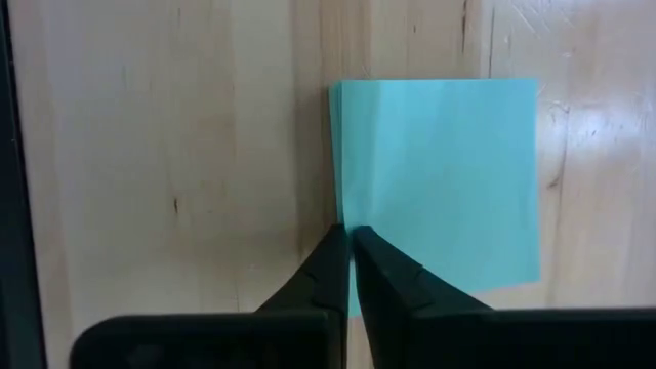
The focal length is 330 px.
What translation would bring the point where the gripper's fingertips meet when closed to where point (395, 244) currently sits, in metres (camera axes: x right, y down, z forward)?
(0.013, 0.003, 0.007)

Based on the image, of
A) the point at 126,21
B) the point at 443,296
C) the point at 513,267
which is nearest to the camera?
the point at 443,296

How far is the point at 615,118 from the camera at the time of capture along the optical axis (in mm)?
143

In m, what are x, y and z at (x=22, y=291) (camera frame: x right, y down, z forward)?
(-0.081, 0.029, 0.088)

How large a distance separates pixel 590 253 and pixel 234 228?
155 millimetres

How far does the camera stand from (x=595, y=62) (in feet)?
0.446

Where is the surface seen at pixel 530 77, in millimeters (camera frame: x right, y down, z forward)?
(78, -40, 127)

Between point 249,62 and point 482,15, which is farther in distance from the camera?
point 482,15

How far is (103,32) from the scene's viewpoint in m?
0.086

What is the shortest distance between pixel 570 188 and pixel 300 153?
4.61 inches

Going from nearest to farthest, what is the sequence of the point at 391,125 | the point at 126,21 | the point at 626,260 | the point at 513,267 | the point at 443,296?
the point at 443,296 < the point at 126,21 < the point at 391,125 < the point at 513,267 < the point at 626,260

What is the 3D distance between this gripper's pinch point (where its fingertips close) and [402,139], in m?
0.036

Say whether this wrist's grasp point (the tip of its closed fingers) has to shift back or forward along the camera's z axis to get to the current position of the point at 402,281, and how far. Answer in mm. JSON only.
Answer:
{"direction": "back", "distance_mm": 39}

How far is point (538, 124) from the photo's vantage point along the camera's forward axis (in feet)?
0.430

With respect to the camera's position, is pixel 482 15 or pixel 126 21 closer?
pixel 126 21

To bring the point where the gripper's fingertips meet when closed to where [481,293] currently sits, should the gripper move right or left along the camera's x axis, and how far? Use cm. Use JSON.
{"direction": "right", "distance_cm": 5.0}

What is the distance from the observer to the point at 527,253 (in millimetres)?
136

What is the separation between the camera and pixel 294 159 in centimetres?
10.5

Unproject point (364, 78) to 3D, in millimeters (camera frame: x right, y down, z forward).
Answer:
(12, -33, 108)

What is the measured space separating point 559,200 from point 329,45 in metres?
0.114

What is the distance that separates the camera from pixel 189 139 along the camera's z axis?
0.095 metres

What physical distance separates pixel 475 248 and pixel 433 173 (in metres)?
0.035

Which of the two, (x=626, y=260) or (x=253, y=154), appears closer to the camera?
(x=253, y=154)

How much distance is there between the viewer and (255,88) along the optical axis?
9.9 centimetres

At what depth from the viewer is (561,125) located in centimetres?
13.5

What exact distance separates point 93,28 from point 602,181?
0.195m

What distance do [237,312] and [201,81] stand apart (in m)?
0.071
